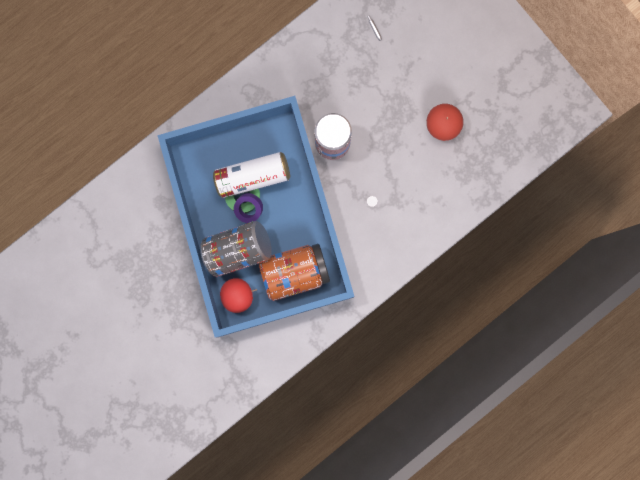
In this picture, how far from the camera is the jar at <294, 271>?
6.3 feet

Estimate depth: the can at <332, 136>.
6.2 feet

depth from camera for the point at <255, 216>
6.4 feet

Camera-to-point at <169, 106> range?
9.3 feet

I wonder if the point at <233, 145> is further away from the camera than the point at <223, 22>.
nope

Report the point-to-point distance between the can at <332, 136> and the jar at <294, 271>.
0.8 feet

